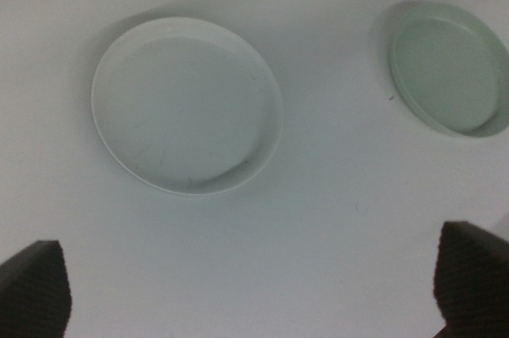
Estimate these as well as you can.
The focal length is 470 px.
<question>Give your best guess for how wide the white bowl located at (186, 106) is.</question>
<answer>18.9 cm</answer>
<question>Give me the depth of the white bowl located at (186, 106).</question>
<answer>47.4 cm</answer>
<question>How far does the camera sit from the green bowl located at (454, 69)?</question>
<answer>59.8 cm</answer>
